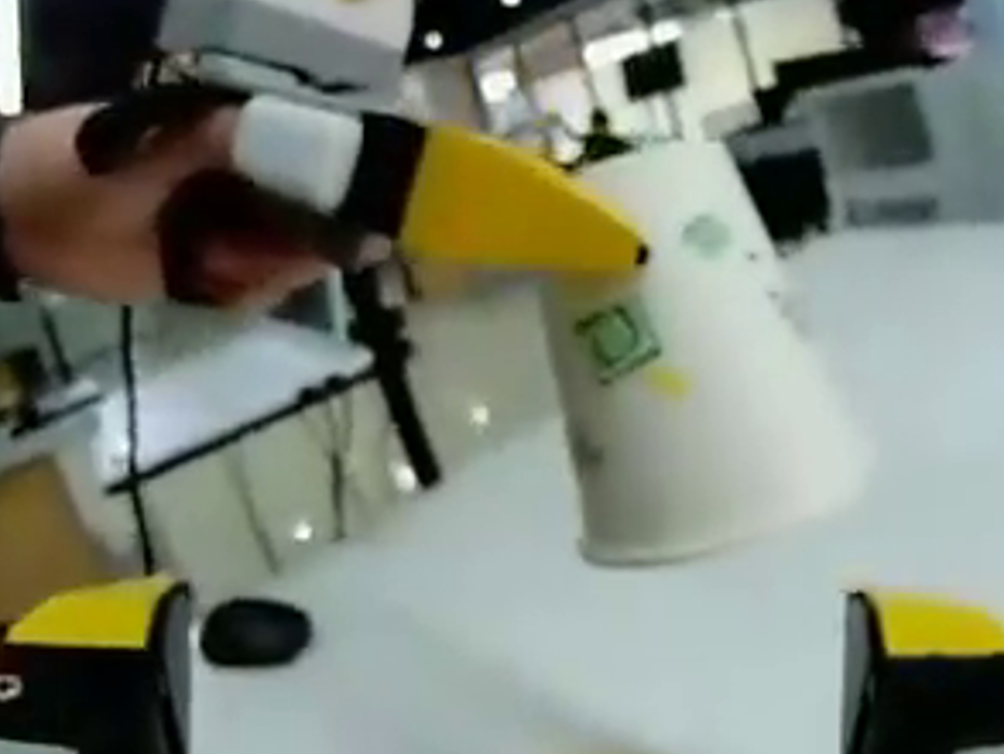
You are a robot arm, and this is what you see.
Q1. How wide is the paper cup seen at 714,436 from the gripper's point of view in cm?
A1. around 5.3 cm

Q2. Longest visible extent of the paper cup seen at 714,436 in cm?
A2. around 8.3 cm

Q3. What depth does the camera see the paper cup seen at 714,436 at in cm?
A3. around 13.9 cm

